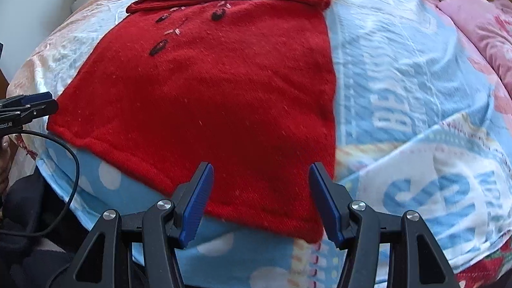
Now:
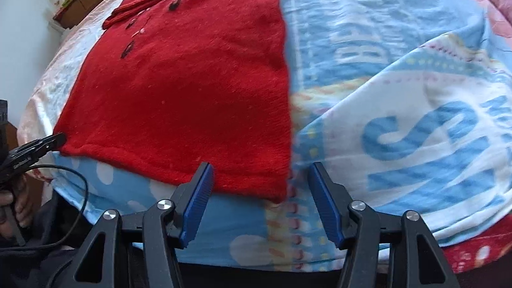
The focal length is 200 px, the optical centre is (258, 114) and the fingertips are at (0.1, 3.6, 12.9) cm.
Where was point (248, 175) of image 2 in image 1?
[288, 217]
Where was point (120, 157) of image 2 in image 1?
[136, 167]
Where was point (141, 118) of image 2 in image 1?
[171, 132]
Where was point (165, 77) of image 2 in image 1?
[207, 96]
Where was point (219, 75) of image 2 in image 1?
[269, 113]
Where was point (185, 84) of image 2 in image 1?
[230, 111]
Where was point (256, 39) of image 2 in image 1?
[308, 84]
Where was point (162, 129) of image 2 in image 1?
[197, 152]
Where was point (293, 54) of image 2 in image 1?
[338, 108]
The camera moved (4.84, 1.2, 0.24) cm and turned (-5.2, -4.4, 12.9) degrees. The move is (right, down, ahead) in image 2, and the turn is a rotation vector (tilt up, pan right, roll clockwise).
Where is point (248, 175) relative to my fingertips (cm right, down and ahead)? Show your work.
Same point in image 1: (288, 217)
Lens distortion: too large to triangulate
Depth by eye ~ 11.6 cm
Right of the camera ~ -0.6 cm
Down from the camera ~ 3.7 cm
Offset = (right, down, depth) - fingertips = (-0.6, 3.7, 11.6) - (0.1, 3.6, 12.9) = (-0.7, 0.1, -1.3) cm
Would closing now pinch that exact spot? yes
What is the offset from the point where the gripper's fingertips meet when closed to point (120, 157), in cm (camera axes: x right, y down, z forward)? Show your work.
Same point in image 1: (136, 167)
Lens distortion: too large to triangulate
Depth by eye ~ 14.8 cm
Right of the camera ~ -12.8 cm
Down from the camera ~ 3.9 cm
Offset = (right, down, depth) - fingertips = (-12.8, 3.9, 14.8) - (0.1, 3.6, 12.9) = (-12.9, 0.3, 1.9) cm
Would closing now pinch that exact spot? no
